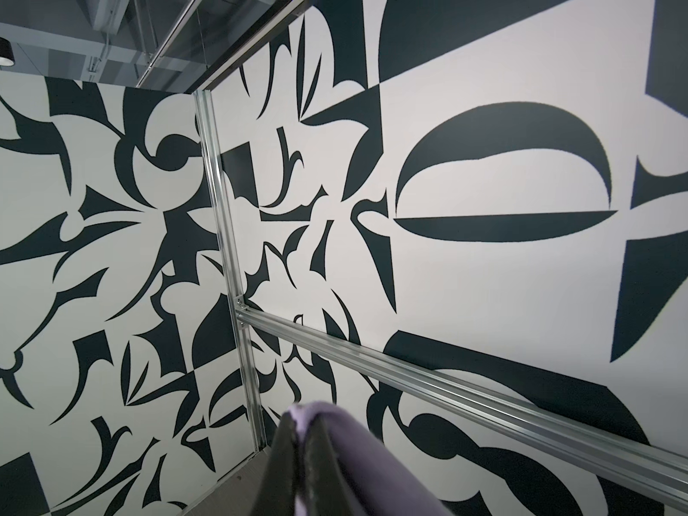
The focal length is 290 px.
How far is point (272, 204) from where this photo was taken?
60.4 cm

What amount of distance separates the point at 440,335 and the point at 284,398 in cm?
50.1

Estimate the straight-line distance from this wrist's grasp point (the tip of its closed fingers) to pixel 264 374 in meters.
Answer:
0.78

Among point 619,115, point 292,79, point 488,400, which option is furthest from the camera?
point 292,79

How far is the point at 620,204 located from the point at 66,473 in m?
0.96

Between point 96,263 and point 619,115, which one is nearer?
point 619,115

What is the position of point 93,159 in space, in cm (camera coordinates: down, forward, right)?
(-18.8, 51.9, -51.0)

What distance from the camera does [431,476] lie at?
502mm

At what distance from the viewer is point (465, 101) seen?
0.34 metres

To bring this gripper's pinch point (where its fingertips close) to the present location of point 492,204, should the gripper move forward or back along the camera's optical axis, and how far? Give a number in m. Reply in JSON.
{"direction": "forward", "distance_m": 0.259}

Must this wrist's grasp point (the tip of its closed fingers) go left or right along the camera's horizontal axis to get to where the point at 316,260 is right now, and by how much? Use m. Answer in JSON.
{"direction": "left", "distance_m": 0.043}

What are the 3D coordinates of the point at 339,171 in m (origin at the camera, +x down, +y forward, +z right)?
(-0.131, 0.475, -0.013)

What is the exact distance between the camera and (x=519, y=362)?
0.38 metres

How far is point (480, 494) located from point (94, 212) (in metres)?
0.82

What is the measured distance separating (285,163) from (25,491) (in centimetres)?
78.2

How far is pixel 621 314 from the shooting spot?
31.1cm

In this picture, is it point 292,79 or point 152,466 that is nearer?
point 292,79

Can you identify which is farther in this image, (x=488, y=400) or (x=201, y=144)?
(x=201, y=144)

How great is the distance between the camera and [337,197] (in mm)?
490

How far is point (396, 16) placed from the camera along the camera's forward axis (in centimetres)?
36.9

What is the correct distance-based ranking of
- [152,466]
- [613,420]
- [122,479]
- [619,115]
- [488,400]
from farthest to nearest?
[152,466] → [122,479] → [488,400] → [613,420] → [619,115]

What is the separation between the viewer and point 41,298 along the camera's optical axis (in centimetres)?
46.8

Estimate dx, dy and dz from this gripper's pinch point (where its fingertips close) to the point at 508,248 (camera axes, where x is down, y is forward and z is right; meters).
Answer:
(-0.061, 0.261, 0.194)

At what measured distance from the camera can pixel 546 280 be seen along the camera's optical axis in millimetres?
340

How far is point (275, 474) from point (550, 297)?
360 mm

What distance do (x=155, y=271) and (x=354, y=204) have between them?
49.5cm

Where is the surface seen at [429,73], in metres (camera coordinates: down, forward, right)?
(-0.203, 0.360, 0.096)
